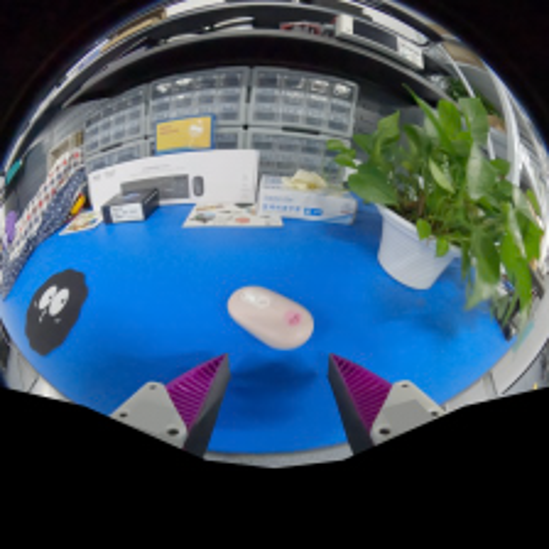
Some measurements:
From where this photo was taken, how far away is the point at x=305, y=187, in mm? 446 millimeters
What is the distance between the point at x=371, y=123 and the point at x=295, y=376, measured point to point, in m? 0.792 meters
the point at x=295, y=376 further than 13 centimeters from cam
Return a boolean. True
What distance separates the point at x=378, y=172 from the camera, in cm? 26.1 centimeters
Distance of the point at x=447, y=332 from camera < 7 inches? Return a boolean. False
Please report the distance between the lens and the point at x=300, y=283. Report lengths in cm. 30.6 centimeters
